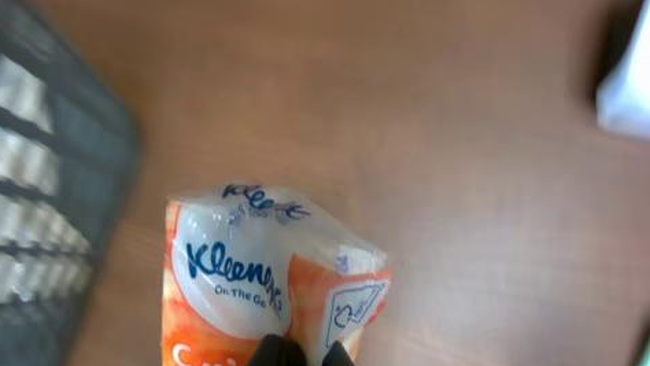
Tell me the distance from the camera to the point at column 562, row 343. Report lengths in millimetres. Answer in a sentence. I'd estimate 363 millimeters.
Determine whether the point at column 18, row 36 is positioned farther from the camera than the point at column 649, row 156. Write 1 for yes and 0 for no. 0
Which one's further back, the point at column 638, row 325 or the point at column 561, row 2? Tell me briefly. The point at column 561, row 2.
What's the as-the-crow-flies distance from the point at column 649, row 156 to the point at column 638, row 325 (millimetres)? Tell me briefly. Straight line: 141 millimeters.
Depth to the point at column 534, row 148, please. Report lengths in millimetres. Tell me briefly. Estimated at 399 millimeters.
